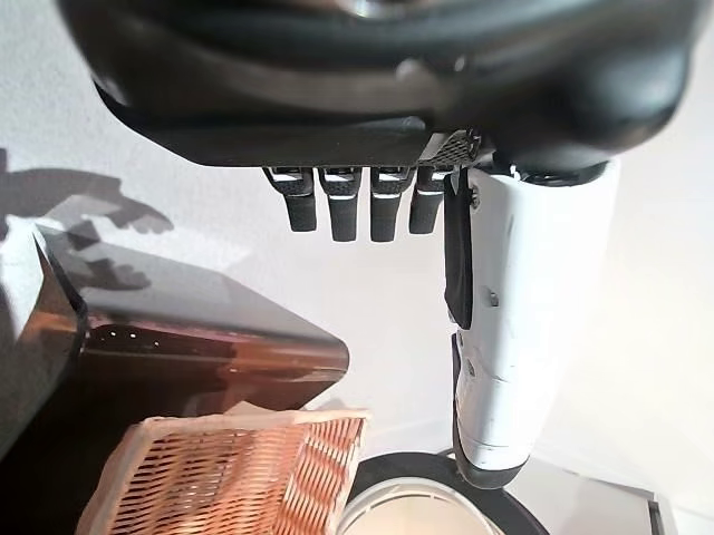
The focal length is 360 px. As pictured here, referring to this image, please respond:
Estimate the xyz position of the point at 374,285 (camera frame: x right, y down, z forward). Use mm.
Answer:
(13, 43, 639)

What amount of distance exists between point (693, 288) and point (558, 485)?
0.627 meters

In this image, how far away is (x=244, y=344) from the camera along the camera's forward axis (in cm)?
25.7

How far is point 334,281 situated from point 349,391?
0.195 meters

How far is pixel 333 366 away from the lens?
1.019 feet

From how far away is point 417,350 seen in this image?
753 mm

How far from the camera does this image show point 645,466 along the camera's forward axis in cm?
90.7

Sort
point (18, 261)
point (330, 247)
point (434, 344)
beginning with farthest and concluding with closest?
point (434, 344) > point (330, 247) > point (18, 261)

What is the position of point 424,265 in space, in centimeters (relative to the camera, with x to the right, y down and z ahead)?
(12.0, 0.8, 74.9)

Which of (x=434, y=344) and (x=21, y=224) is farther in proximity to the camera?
(x=434, y=344)

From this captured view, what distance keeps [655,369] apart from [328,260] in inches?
37.25

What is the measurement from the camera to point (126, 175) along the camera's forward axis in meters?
0.353

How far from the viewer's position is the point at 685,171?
3.305 feet

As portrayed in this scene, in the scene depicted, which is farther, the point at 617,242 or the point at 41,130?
the point at 617,242

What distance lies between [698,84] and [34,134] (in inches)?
59.06

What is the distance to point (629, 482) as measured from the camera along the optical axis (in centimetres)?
92.0

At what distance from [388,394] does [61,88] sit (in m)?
0.633

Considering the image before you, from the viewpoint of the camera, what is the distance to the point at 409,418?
0.749 metres

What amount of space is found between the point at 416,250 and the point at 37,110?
57.6cm

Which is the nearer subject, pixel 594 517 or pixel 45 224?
pixel 45 224

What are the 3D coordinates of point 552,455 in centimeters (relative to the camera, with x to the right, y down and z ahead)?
(53.9, 56.1, 104.6)

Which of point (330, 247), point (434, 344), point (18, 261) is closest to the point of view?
point (18, 261)

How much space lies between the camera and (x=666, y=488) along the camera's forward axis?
87.1cm
